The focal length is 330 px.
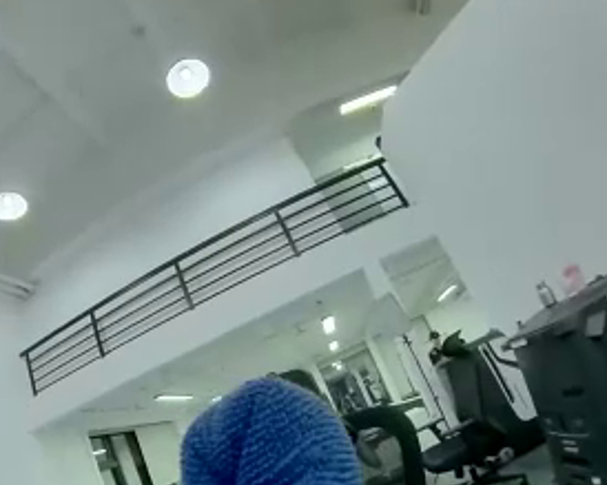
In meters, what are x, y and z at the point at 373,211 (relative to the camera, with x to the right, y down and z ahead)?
(0.899, -0.417, 4.451)

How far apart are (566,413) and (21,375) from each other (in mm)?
6280

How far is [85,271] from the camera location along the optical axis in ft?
14.911

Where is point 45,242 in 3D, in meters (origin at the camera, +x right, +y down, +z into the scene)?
(-4.164, -0.253, 4.696)

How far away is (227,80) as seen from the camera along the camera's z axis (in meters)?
4.752

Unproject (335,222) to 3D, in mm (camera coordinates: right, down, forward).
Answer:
(392, -250, 4213)

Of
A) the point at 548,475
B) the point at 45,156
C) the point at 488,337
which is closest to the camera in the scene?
the point at 548,475

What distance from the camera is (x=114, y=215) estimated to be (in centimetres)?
478.7

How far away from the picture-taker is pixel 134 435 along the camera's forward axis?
5.790 meters

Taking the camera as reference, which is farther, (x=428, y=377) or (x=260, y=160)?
(x=260, y=160)

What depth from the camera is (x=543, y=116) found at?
1807mm

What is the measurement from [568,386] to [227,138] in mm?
5093

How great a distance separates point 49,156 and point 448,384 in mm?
5454

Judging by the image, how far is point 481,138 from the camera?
247.2 cm

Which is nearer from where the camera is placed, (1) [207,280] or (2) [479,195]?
(2) [479,195]

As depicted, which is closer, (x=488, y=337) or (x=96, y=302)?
(x=488, y=337)

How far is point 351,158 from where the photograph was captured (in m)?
6.440

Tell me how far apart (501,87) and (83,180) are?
5076 mm

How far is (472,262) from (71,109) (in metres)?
5.021

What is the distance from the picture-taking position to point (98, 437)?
491.4 centimetres

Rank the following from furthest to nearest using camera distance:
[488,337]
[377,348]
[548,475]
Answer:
[377,348]
[488,337]
[548,475]

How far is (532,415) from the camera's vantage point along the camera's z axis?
224.9 cm

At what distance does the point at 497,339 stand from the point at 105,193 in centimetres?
540.8
